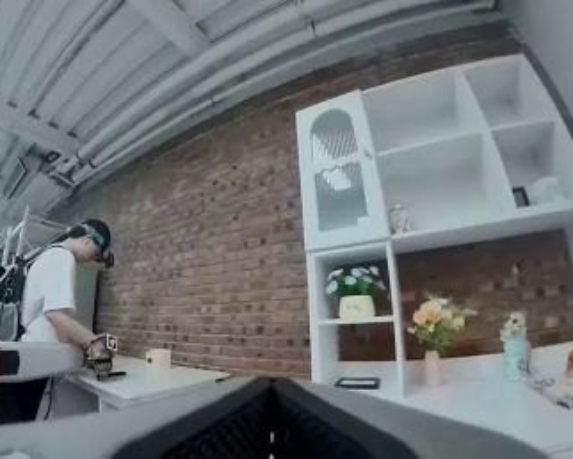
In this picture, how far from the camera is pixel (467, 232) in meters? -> 0.8
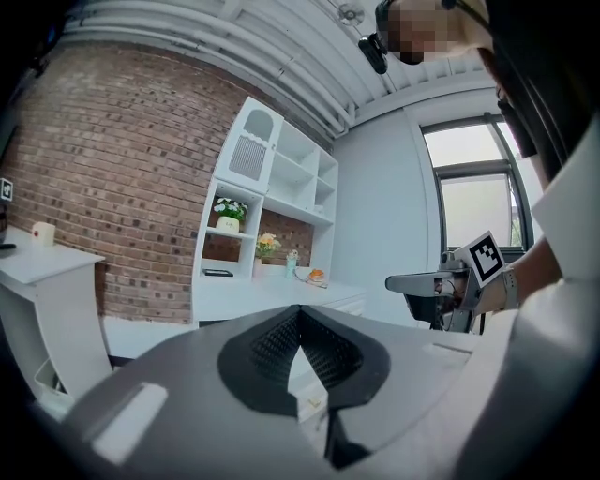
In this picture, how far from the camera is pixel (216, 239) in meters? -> 0.9
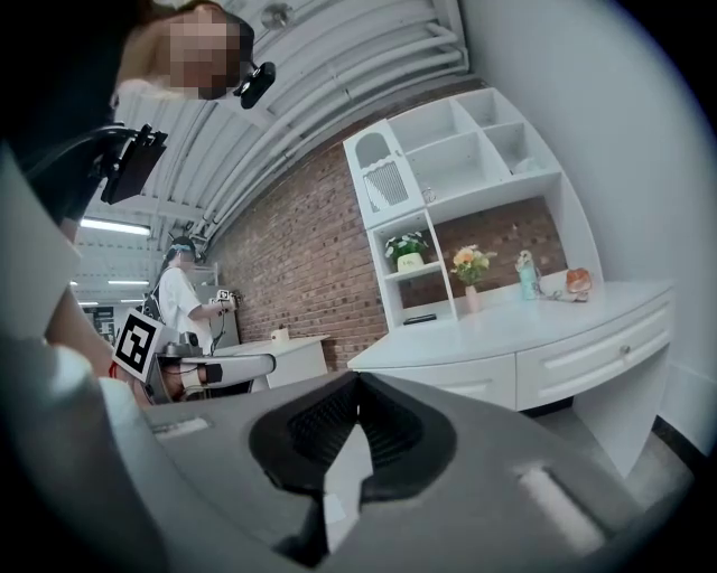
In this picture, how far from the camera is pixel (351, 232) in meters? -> 1.2
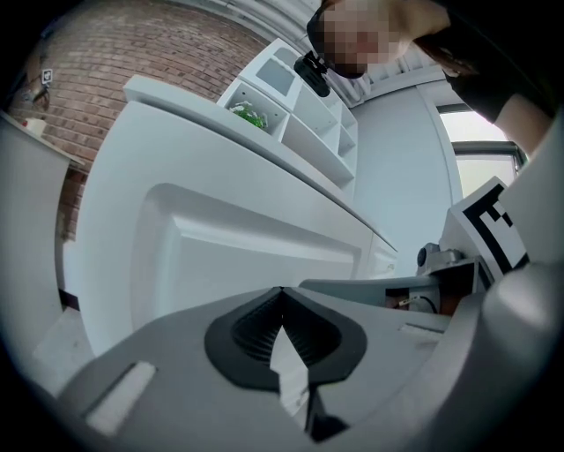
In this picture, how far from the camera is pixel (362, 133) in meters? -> 1.3
